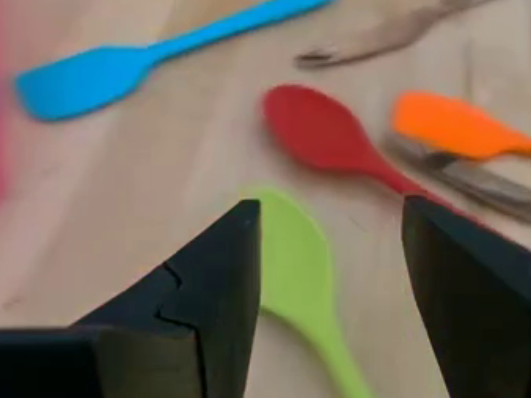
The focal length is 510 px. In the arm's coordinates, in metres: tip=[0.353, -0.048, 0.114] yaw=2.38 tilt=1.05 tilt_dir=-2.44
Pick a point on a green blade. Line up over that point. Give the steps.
Green blade: at (300, 287)
Where the gripper would land: (251, 363)
Offset right in the image ≈ 0.020 m
Offset up in the image ≈ 0.030 m
Image right, in the arm's axes = (cos(yaw), sin(yaw)) = (cos(2.38), sin(2.38)) = (-0.724, 0.690)
Image up, in the arm's axes = (-sin(yaw), cos(yaw)) = (-0.690, -0.724)
Move = offset right × image right + offset up × image up = 0.020 × (-0.724, 0.690) + 0.030 × (-0.690, -0.724) = (-0.035, -0.008) m
New position = tip + move = (0.353, -0.048) + (-0.035, -0.008) = (0.318, -0.056) m
Distance to move = √((-0.035)² + (-0.008)²) = 0.036 m
Lined up already (within 0.02 m)? 0.036 ≥ 0.02, so no
